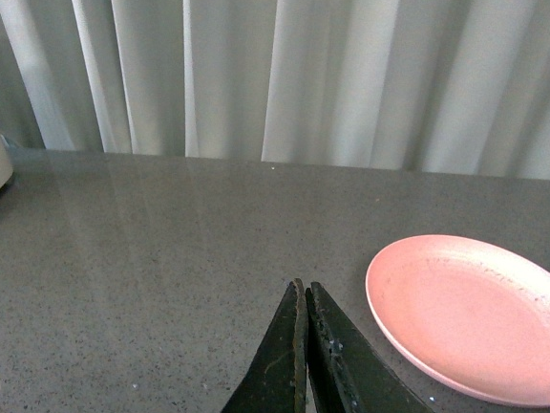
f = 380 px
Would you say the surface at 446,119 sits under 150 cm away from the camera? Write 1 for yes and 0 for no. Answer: 1
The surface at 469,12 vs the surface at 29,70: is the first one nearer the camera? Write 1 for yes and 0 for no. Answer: 1
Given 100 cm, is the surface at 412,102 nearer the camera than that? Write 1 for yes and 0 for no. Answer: 1
